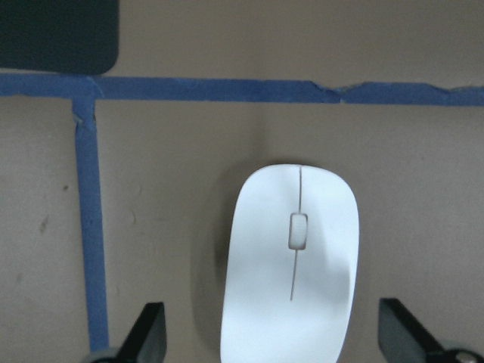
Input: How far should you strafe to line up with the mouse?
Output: Close to 0.009 m to the right.
